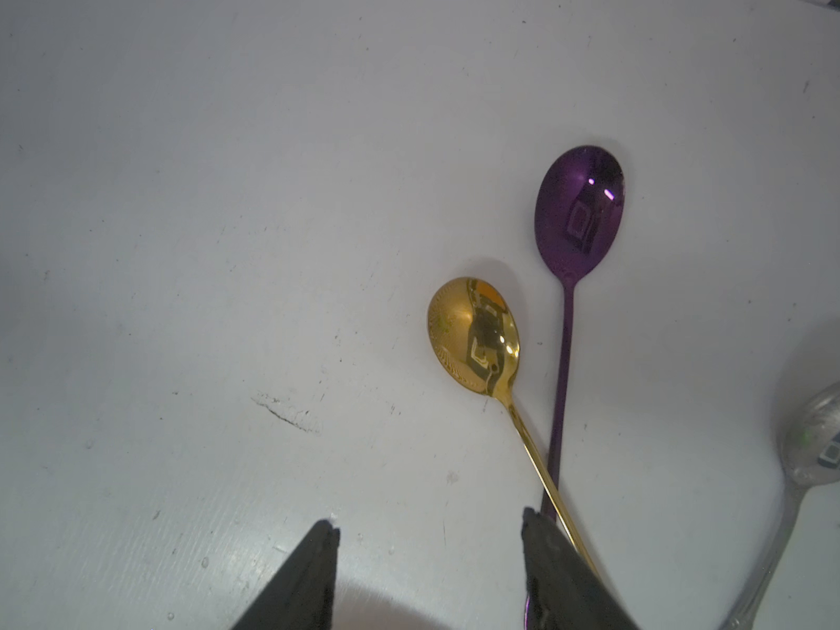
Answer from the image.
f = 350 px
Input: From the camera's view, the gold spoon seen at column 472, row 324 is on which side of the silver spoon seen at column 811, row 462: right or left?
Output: Left
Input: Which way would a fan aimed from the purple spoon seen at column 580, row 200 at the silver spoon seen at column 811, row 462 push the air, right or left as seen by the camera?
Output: Right
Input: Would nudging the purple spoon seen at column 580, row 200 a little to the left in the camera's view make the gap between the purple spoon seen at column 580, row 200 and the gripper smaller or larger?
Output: Smaller
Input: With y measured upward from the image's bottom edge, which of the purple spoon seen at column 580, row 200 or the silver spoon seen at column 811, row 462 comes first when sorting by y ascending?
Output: The silver spoon
